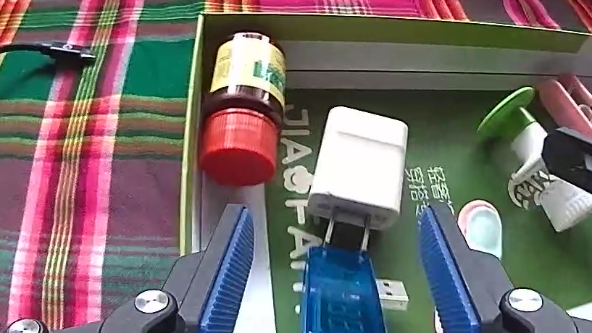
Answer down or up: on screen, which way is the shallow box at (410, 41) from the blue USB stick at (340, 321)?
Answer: up
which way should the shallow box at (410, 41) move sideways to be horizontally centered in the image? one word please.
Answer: left
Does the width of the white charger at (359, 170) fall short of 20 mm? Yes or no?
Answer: no
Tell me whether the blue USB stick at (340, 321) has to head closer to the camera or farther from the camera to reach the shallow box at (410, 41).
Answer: farther
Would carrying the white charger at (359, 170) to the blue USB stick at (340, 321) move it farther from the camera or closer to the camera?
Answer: closer
